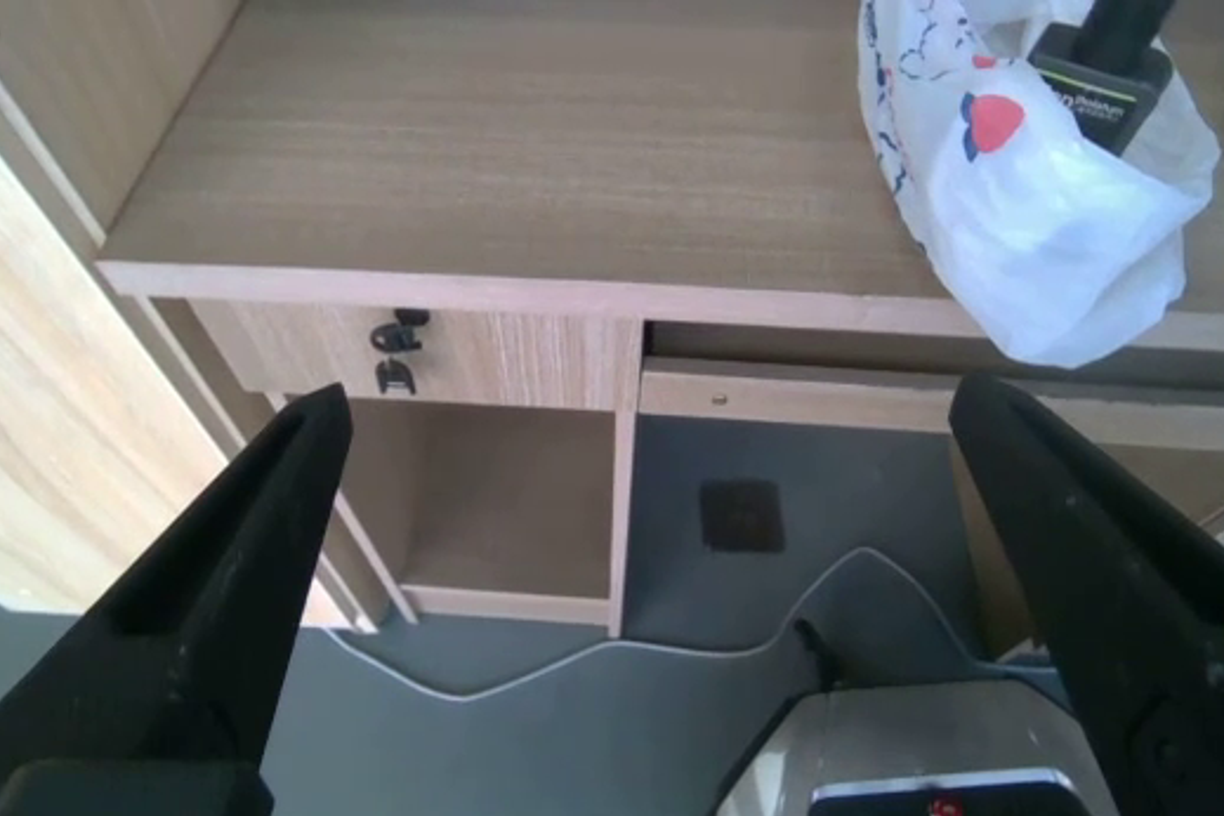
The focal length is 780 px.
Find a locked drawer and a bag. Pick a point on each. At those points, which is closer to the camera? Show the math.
Locked drawer: pixel (416, 354), depth ≈ 50.4 cm
Bag: pixel (1043, 220), depth ≈ 33.1 cm
Depths: 33.1 < 50.4
Closer: bag
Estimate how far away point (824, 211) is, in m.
0.449
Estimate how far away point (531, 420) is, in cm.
105.6
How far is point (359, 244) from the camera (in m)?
0.439
